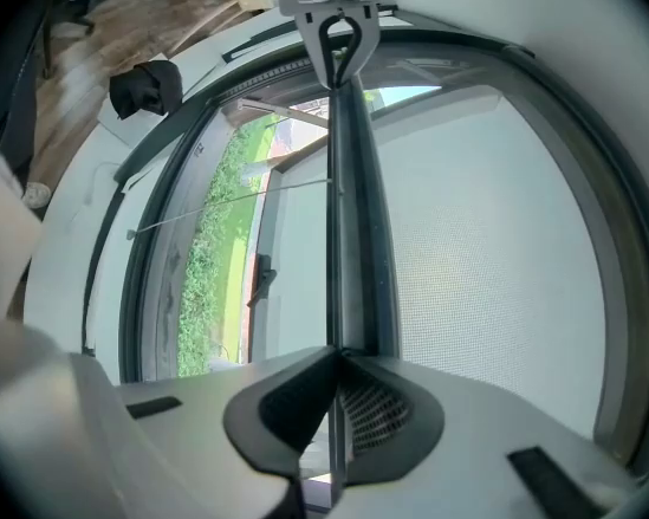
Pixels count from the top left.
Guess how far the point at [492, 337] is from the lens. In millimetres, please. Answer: 196 mm.
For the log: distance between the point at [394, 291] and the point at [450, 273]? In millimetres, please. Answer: I get 219 mm.
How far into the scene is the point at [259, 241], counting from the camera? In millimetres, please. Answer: The depth is 542 mm.
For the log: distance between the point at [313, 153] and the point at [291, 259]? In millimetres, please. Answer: 357 mm or so.
